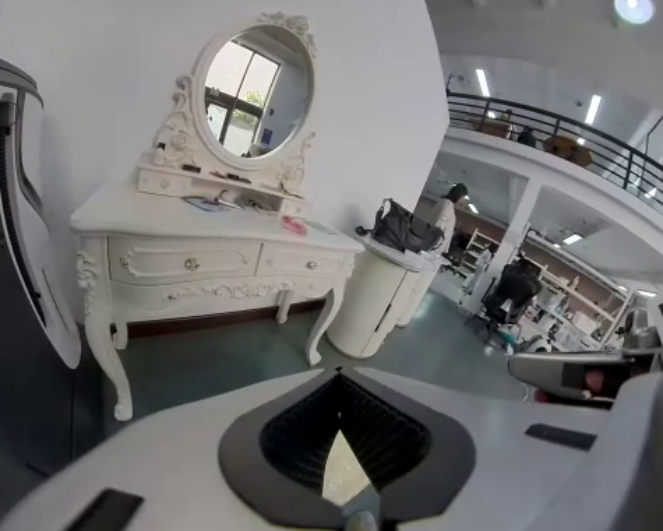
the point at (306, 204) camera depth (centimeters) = 98.5
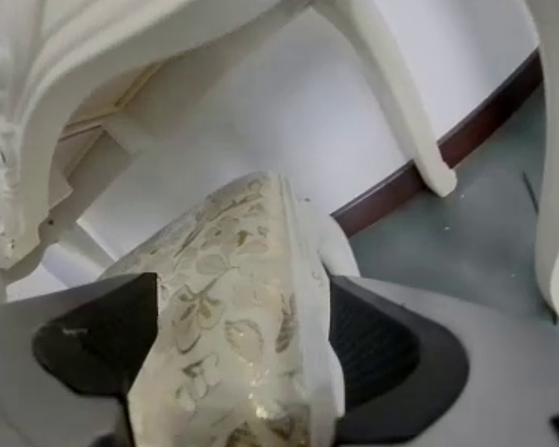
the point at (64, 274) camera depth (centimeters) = 61.7
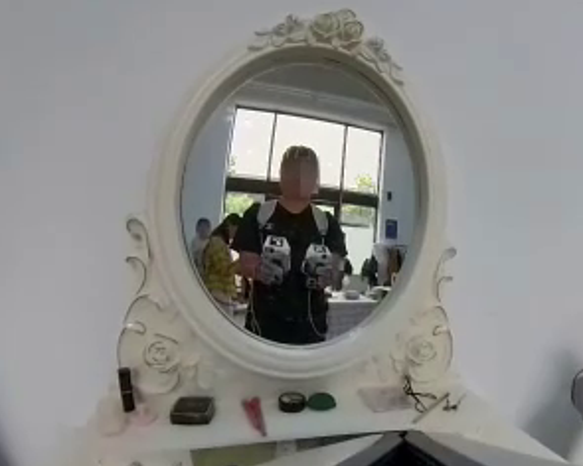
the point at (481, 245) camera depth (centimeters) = 57.0
